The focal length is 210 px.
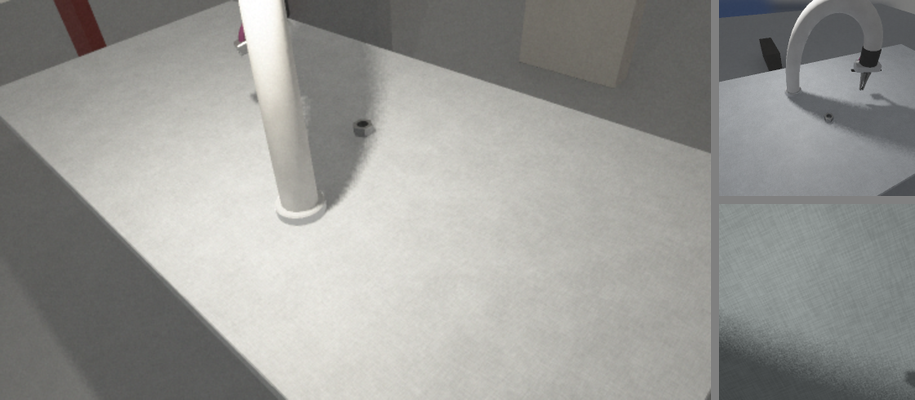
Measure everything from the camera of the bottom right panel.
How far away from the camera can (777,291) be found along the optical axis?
180 mm

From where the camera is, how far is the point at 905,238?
0.158m

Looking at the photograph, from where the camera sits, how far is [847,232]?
165 mm

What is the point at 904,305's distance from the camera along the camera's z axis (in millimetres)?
164

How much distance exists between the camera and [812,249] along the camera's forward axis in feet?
0.560

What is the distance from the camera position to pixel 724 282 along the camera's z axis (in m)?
0.186

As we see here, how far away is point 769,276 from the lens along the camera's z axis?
179 millimetres
